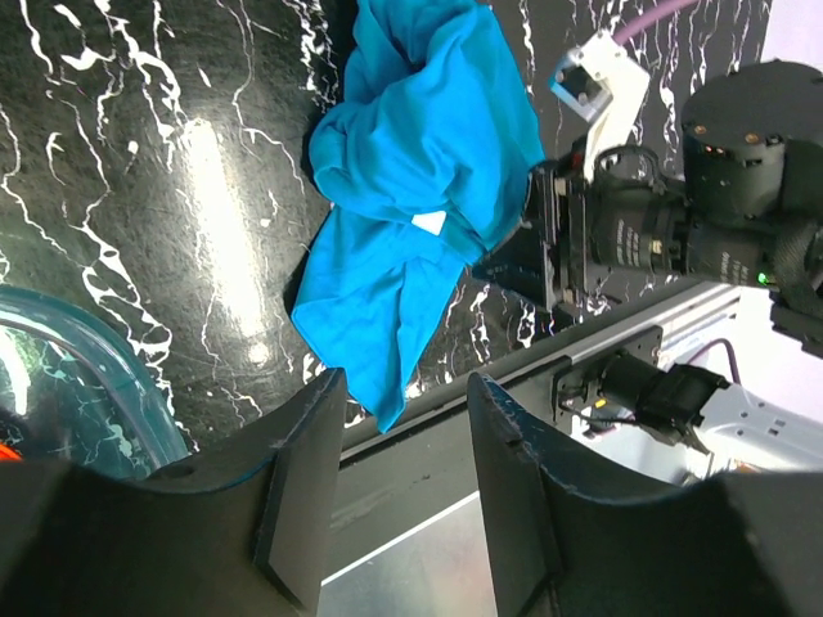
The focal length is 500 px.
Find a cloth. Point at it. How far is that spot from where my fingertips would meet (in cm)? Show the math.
Where the fingertips would meet: pixel (406, 378), depth ≈ 14.9 cm
Cloth: pixel (430, 135), depth ≈ 29.1 cm
Ahead = object depth − fingertip depth = 29.1 − 14.9 = 14.2 cm
Right of the fingertips ≈ 1.2 cm
Down from the fingertips ≈ -12.3 cm
Straight-line distance = √(ahead² + right² + down²) = √(14.2² + 1.2² + (-12.3)²) = 18.8 cm
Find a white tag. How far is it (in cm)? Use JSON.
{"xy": [430, 221], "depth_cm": 37.9}
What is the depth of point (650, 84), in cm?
50.8
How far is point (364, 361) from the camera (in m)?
0.432
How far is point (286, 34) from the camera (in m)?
0.315
